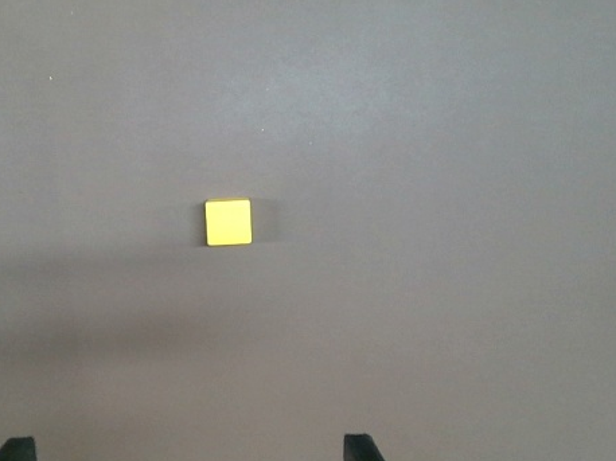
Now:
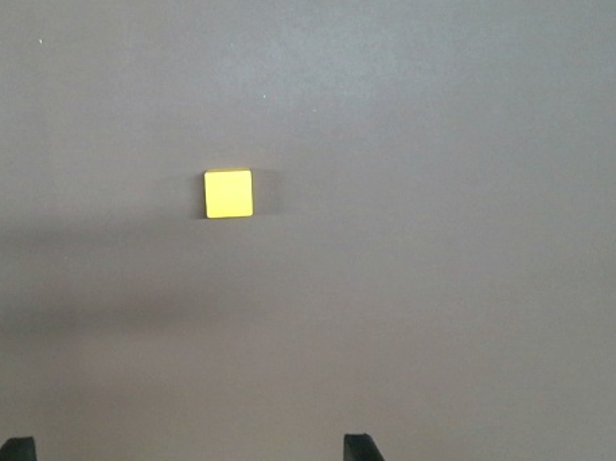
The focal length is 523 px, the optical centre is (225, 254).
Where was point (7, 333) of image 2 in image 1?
[12, 358]
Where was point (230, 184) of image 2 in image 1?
[230, 213]
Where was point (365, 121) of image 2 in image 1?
[358, 153]
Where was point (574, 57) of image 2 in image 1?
[556, 93]
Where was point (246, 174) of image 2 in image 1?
[245, 203]
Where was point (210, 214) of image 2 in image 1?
[211, 242]
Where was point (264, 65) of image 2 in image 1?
[262, 100]
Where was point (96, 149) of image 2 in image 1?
[101, 180]
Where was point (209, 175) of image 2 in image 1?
[209, 204]
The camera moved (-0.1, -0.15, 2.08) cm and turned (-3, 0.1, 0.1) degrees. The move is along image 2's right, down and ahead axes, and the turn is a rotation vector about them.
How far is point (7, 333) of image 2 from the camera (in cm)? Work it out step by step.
Same point in image 1: (12, 358)
Lens distortion: small
With the camera's turn undone = (12, 358) rotated by (3, -0.1, -0.1) degrees = (13, 330)
Parallax in x = 13 − 7 = 6 px, too small to triangulate
Estimated depth ≈ 65.5 cm
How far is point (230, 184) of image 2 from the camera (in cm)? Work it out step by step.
Same point in image 1: (230, 213)
Lens distortion: small
With the camera's turn undone = (230, 213) rotated by (3, -0.1, -0.1) degrees = (229, 185)
Parallax in x = 229 − 230 = -1 px, too small to triangulate
Estimated depth ≈ 56.5 cm
